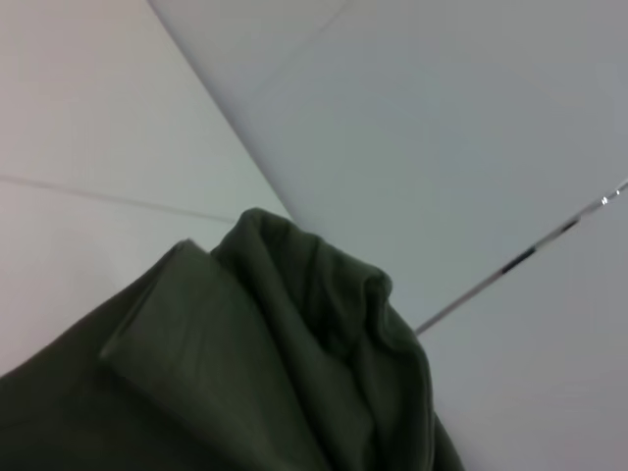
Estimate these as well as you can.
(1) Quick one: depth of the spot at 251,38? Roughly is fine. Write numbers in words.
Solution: Seven hundred eighty-three millimetres.
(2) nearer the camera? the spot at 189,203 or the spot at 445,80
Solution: The spot at 189,203.
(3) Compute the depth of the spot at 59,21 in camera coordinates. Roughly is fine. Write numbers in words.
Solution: Five hundred ninety-two millimetres.
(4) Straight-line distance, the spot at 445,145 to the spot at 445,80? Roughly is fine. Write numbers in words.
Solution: Seventy-two millimetres.
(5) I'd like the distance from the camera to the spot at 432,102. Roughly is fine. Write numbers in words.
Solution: Six hundred seventy millimetres.
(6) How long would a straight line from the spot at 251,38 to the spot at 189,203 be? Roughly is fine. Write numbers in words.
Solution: Three hundred thirty-one millimetres.
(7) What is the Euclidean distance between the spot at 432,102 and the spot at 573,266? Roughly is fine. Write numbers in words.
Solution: Two hundred thirty millimetres.
